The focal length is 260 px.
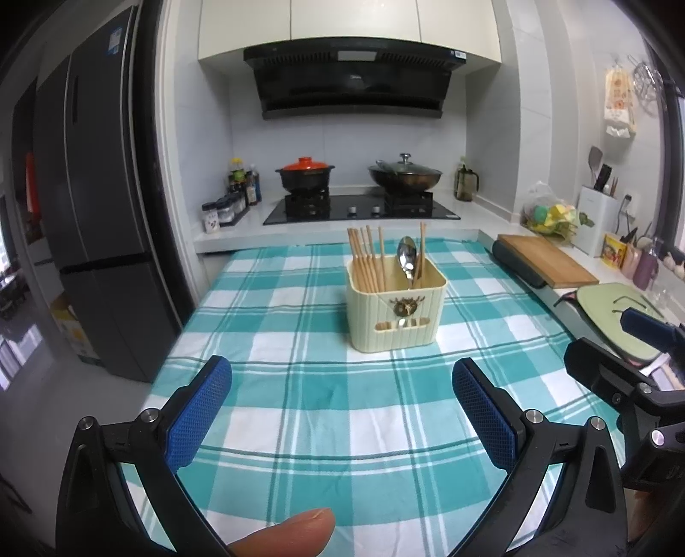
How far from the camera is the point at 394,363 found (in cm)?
42.5

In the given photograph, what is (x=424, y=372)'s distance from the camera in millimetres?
400

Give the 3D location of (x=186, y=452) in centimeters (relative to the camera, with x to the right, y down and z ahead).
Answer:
(-5.1, 5.6, 6.4)

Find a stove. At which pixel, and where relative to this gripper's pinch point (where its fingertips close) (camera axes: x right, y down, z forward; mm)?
(362,208), offset (89, -337, 902)

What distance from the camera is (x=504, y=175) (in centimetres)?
90.4

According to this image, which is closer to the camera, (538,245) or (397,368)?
(397,368)

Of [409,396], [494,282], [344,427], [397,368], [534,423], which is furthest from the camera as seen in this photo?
[494,282]

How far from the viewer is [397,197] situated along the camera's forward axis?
1033 mm

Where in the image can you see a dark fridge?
(99, 214)

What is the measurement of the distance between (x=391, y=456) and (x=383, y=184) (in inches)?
37.97

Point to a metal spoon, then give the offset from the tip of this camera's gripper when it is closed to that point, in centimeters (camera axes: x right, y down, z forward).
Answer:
(406,257), offset (12.3, -8.3, 35.1)

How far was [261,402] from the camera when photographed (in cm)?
35.9

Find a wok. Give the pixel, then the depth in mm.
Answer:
[405, 174], 910 mm

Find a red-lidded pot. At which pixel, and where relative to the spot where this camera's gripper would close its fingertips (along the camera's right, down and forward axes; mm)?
(305, 172), offset (-133, -463, 817)

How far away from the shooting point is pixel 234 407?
34.8cm

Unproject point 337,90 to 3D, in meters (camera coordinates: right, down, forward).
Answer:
(-0.014, -0.847, 0.937)

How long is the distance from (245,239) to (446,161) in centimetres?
110.4

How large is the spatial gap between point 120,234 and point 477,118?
5.466 ft

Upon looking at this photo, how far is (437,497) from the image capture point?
8.69 inches

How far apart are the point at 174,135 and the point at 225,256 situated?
0.468 meters

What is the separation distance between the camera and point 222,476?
0.247m

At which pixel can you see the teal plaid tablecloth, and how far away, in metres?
[300, 407], 0.354 metres

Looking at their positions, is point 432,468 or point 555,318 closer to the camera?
point 432,468
